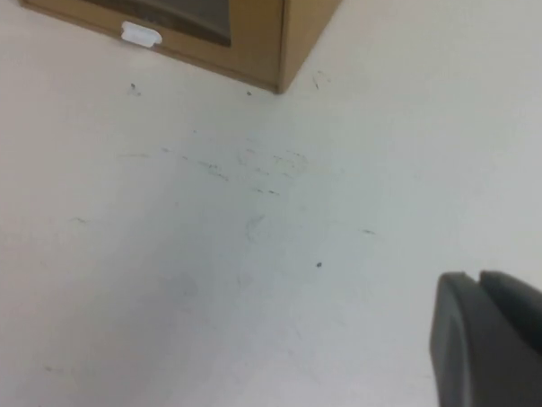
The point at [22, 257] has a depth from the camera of 0.399 metres.
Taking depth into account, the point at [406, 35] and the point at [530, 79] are 0.122 metres apart.
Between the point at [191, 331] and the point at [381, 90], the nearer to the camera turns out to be the point at [191, 331].
